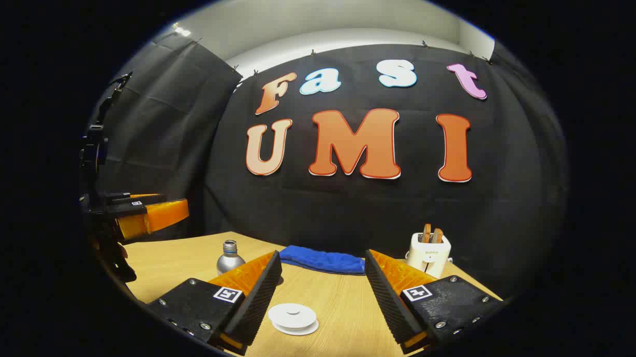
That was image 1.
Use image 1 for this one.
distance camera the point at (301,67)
Roughly 766 millimeters
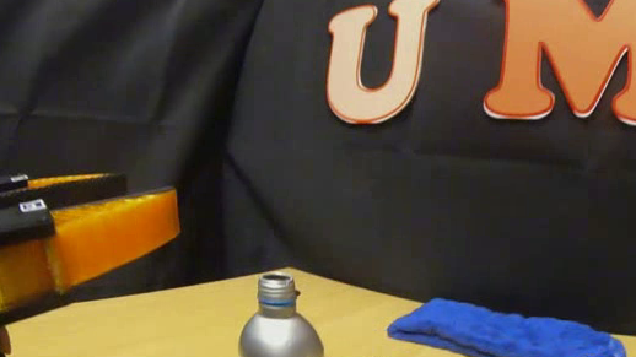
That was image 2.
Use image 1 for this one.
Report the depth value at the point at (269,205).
Roughly 809 millimeters
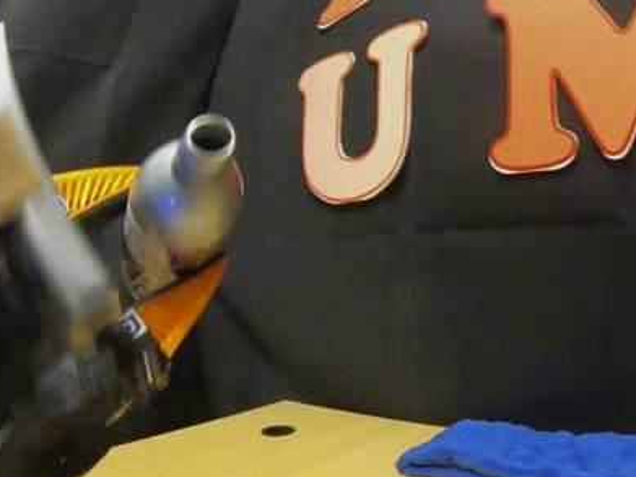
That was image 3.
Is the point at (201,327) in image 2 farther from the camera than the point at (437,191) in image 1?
Yes
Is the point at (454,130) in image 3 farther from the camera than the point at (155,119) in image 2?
No
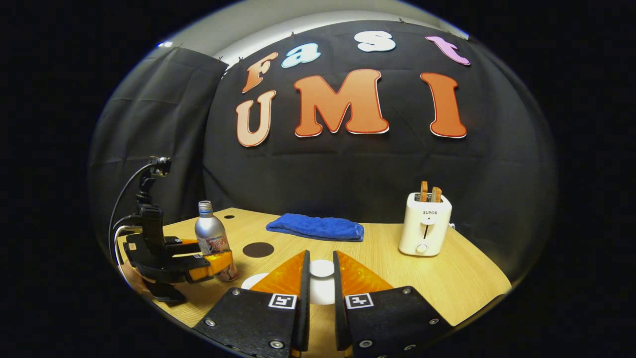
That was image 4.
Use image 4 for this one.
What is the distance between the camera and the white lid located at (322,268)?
Roughly 120 millimeters
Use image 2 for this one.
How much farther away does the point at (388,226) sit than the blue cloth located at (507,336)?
Roughly 261 millimeters
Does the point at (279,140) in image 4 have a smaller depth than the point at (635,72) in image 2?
No
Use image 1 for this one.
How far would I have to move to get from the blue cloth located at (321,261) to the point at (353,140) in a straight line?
Roughly 563 millimeters
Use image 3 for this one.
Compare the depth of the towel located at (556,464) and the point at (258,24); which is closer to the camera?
The towel located at (556,464)
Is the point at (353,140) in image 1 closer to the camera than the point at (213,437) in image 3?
Yes
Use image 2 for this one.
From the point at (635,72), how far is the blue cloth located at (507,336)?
Roughly 518 millimeters
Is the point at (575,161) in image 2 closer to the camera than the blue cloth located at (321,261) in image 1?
Yes
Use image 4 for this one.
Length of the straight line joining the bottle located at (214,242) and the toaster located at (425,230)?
Roughly 493 millimeters
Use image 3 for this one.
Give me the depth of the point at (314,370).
Roughly 986 millimeters
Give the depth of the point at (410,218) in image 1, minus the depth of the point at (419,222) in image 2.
-190 millimeters
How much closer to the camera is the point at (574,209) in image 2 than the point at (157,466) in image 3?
270 millimeters
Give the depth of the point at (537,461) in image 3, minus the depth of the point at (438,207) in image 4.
222 millimeters
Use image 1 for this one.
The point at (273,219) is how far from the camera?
Roughly 800 millimeters
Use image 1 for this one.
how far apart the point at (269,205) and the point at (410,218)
Roughly 645 millimeters
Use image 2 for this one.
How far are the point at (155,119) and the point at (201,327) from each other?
Roughly 592 millimeters
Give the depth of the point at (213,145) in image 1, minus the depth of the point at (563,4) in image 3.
435 millimeters
